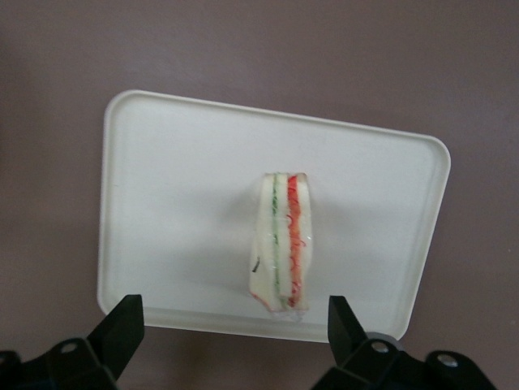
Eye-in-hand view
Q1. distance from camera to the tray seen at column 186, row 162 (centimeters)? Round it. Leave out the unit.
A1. 35

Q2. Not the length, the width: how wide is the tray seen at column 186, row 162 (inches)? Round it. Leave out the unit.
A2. 11

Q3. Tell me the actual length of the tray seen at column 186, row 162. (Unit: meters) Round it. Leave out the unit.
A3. 0.39

